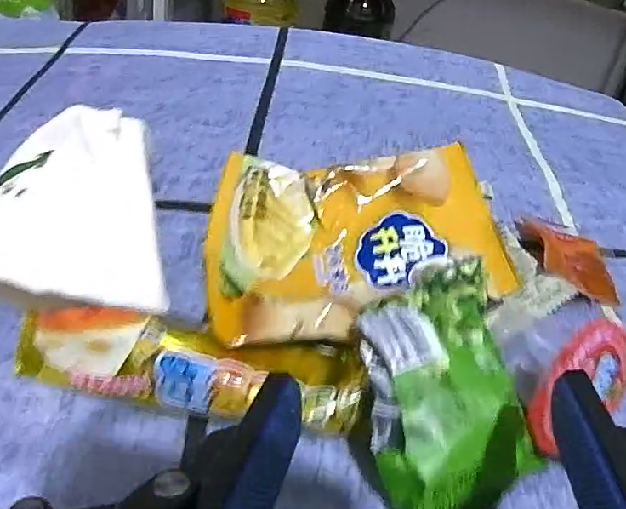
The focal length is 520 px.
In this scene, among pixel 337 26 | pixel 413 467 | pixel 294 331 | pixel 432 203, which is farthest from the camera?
pixel 337 26

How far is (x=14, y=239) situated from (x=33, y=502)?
11.9cm

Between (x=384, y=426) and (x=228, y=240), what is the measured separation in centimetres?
9.5

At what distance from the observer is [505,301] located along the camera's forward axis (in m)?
0.20

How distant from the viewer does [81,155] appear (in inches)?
7.60

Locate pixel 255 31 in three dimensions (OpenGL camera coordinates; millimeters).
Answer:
(-49, 166, -369)

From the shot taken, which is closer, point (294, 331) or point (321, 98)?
point (294, 331)

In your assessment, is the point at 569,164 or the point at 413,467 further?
the point at 569,164

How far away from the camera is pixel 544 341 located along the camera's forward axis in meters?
0.19

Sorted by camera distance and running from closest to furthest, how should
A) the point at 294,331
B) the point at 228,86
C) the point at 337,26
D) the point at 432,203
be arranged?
the point at 294,331, the point at 432,203, the point at 228,86, the point at 337,26

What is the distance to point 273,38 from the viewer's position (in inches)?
14.28

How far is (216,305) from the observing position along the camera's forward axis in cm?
16.5

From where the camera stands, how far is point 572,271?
211 mm

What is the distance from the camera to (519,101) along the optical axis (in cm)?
34.7

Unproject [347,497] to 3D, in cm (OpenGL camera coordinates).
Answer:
(0.8, -7.2, -14.4)

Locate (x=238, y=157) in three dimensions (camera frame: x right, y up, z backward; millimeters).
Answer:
(-33, 41, -225)

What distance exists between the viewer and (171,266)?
0.20 meters

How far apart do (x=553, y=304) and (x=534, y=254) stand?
0.092ft

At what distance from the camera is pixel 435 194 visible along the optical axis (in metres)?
0.22

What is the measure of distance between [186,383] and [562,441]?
104mm

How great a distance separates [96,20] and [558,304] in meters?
1.02

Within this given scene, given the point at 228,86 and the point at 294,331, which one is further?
the point at 228,86

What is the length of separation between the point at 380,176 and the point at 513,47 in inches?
45.26
